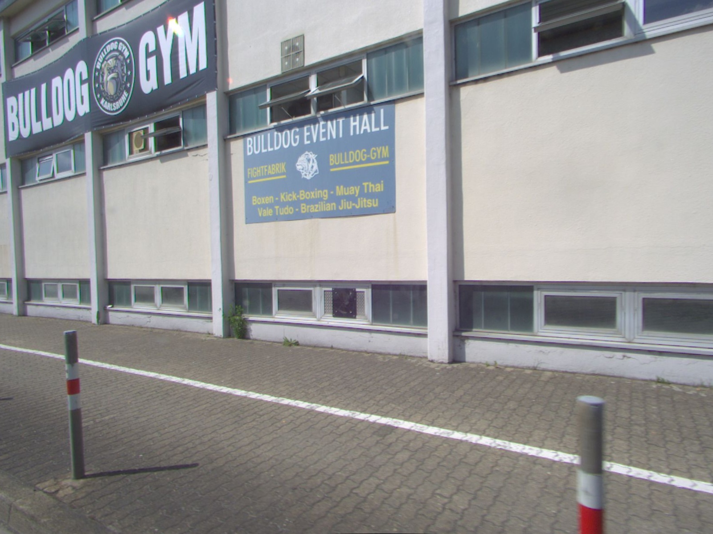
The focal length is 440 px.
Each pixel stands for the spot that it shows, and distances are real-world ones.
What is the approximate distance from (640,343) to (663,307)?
1.41 feet

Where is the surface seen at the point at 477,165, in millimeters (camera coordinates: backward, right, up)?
(-5409, 1514, 1219)

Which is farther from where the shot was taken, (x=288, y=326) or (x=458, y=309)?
(x=288, y=326)

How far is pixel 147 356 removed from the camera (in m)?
6.67

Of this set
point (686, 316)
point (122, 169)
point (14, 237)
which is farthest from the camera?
point (14, 237)

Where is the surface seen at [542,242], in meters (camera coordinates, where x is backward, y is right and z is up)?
(-4.99, 2.17, 0.27)

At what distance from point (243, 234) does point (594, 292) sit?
563 cm

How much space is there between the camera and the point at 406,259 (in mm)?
6005

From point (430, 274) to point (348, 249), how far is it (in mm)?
1454

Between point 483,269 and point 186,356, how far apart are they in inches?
175

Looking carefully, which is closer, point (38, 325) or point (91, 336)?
point (91, 336)

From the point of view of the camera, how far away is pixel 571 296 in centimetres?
484

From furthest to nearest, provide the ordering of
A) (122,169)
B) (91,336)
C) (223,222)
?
(122,169), (91,336), (223,222)

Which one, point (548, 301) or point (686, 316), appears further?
point (548, 301)

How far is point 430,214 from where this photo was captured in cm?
563

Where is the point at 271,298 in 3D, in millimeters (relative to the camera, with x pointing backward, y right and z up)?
(-7512, -1429, -522)

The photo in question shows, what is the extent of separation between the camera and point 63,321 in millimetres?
11135

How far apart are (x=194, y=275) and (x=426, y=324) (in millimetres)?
4943

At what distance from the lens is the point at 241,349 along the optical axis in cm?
694

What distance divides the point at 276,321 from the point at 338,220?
1.98m

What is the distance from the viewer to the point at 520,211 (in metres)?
5.12

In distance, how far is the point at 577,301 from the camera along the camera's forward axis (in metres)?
4.86

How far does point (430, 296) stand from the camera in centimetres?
562
